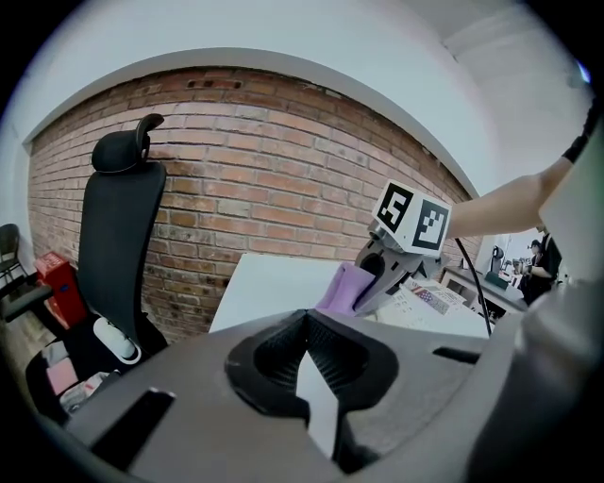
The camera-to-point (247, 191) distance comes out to 463 mm.
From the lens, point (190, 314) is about 523 mm away.
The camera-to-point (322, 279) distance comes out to 437 mm.
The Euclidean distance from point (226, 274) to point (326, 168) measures 568 mm.
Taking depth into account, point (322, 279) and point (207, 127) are 658 mm apart.
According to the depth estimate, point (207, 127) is 365 mm from the camera.
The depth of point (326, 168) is 505 mm.
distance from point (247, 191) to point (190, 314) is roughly 625 mm
